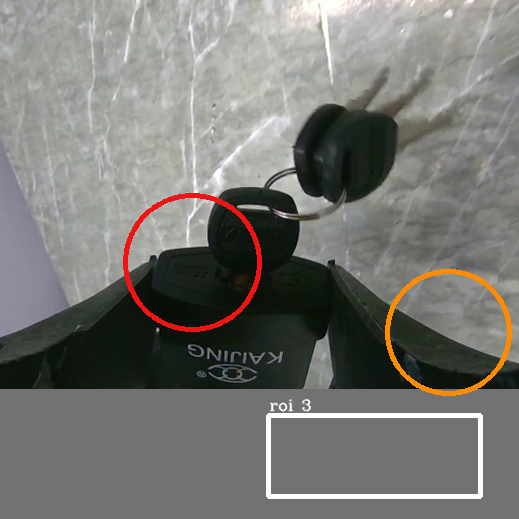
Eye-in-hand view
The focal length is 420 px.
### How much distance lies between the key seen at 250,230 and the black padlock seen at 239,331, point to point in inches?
1.2in.

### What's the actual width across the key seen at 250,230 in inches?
1.1in.

